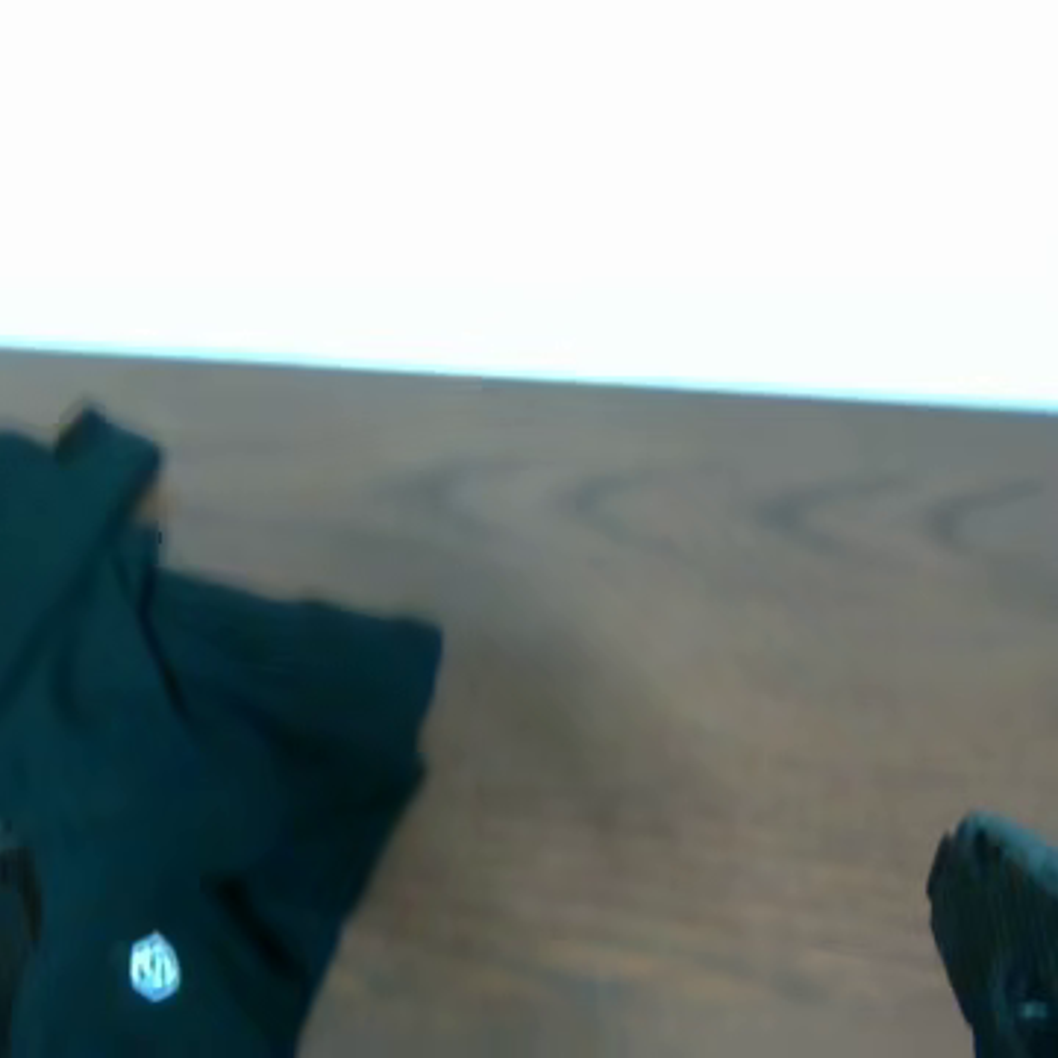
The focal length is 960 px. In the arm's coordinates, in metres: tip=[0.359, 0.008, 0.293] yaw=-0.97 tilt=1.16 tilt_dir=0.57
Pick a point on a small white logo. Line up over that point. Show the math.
Small white logo: pixel (151, 956)
Going straight down, the gripper lands: below the image
Gap right in the image ≈ -0.096 m
Gap up in the image ≈ 0.065 m
Image right, in the arm's axes = (cos(yaw), sin(yaw)) = (cos(-0.97), sin(-0.97)) = (0.565, -0.825)
Image up, in the arm's axes = (-sin(yaw), cos(yaw)) = (0.825, 0.565)
Move = gap right × image right + gap up × image up = -0.096 × (0.565, -0.825) + 0.065 × (0.825, 0.565) = (-0.001, 0.116) m
Target = tip + move = (0.359, 0.008) + (-0.001, 0.116) = (0.358, 0.124) m
Length of the move = √((-0.001)² + 0.116²) = 0.116 m
Lined up already (within 0.02 m)? 0.116 ≥ 0.02, so no
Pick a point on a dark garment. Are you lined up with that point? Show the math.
Dark garment: pixel (54, 689)
Going straight down, the gripper lands: below the image
Gap right in the image ≈ -0.172 m
Gap up in the image ≈ 0.183 m
Image right, in the arm's axes = (cos(yaw), sin(yaw)) = (cos(-0.97), sin(-0.97)) = (0.565, -0.825)
Image up, in the arm's axes = (-sin(yaw), cos(yaw)) = (0.825, 0.565)
Move = gap right × image right + gap up × image up = -0.172 × (0.565, -0.825) + 0.183 × (0.825, 0.565) = (0.054, 0.245) m
Target = tip + move = (0.359, 0.008) + (0.054, 0.245) = (0.413, 0.253) m
Length of the move = √(0.054² + 0.245²) = 0.251 m
Lined up (within 0.02 m)? 0.251 ≥ 0.02, so no
